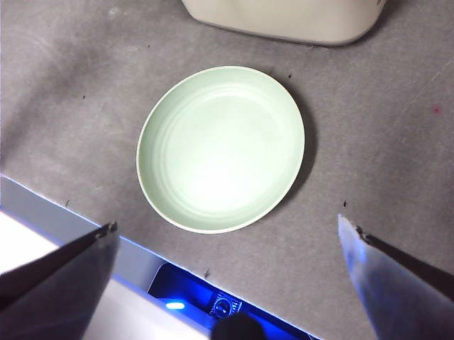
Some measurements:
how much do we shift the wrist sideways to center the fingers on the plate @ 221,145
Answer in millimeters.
12mm to the left
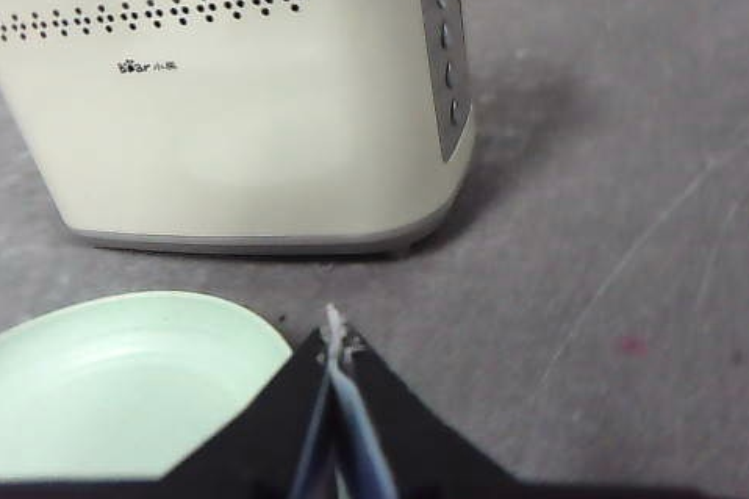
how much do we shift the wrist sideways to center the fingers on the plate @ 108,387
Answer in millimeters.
103mm to the left
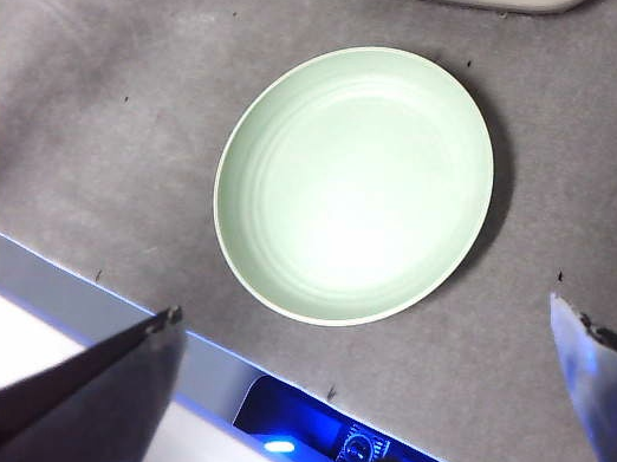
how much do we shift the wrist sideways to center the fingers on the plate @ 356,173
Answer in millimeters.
12mm to the left
